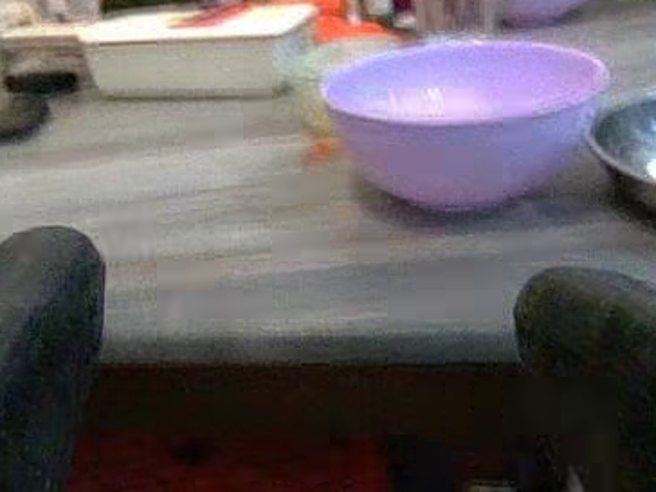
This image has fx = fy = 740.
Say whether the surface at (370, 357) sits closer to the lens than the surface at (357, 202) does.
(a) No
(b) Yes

b

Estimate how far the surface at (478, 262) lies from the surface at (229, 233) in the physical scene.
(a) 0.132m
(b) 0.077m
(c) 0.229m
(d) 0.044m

a

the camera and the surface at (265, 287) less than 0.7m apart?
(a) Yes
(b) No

a

